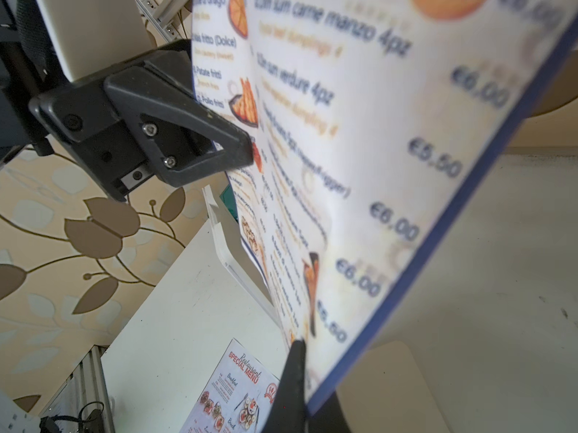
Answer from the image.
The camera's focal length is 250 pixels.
Operator: Looking at the gripper, is the white upright rack at (226, 235) off to its left or its right?
Robot: left
